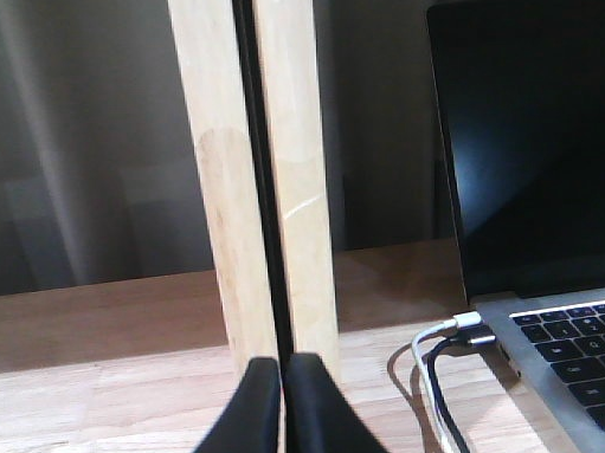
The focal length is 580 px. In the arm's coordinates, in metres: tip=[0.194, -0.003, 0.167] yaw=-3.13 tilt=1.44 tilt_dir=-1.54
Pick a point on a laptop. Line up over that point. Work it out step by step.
Laptop: at (558, 134)
Where the gripper would land: below the picture
Error right in the picture ~ 0.195 m
Error up in the picture ~ 0.319 m
Picture right, in the arm's axes = (cos(yaw), sin(yaw)) = (cos(-3.13), sin(-3.13)) = (-1.000, -0.012)
Picture up, in the arm's axes = (-sin(yaw), cos(yaw)) = (0.012, -1.000)
Move = error right * picture right + error up * picture up = 0.195 * (-1.000, -0.012) + 0.319 * (0.012, -1.000) = (-0.191, -0.321) m
Target = tip + move = (0.194, -0.003) + (-0.191, -0.321) = (0.003, -0.324) m
Length of the move = sqrt((-0.191)**2 + (-0.321)**2) = 0.374 m
Lined up to begin with (within 0.02 m)? 0.374 >= 0.02, so no
